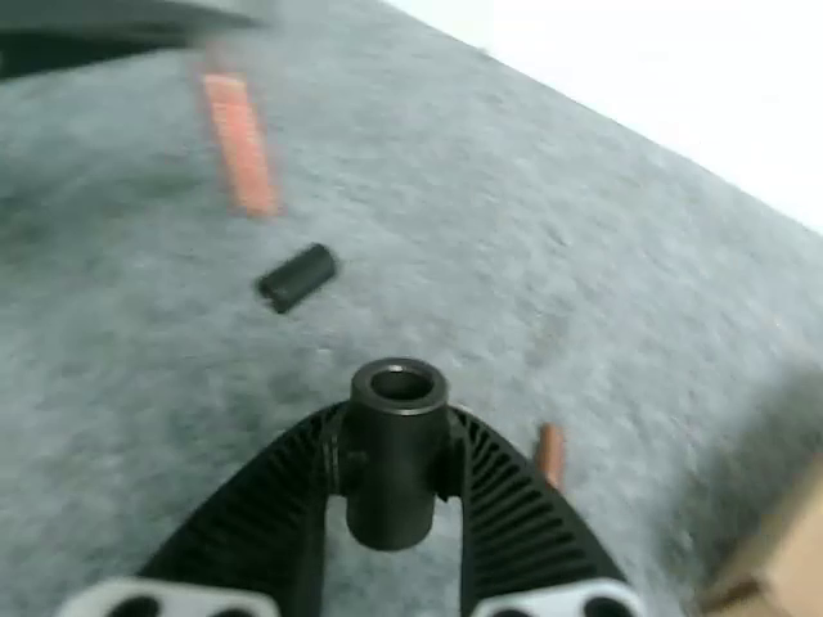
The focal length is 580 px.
Question: what is distance of the loose black sleeve to the camera
Answer in a sentence.
Answer: The loose black sleeve is at a depth of 24 centimetres.

Question: Okay, and how long is the loose black sleeve? Answer in a sentence.
Answer: Lengthwise, the loose black sleeve comes in at around 3 centimetres.

Question: Confirm or deny: the loose black sleeve is wider than 4 centimetres.
Answer: no

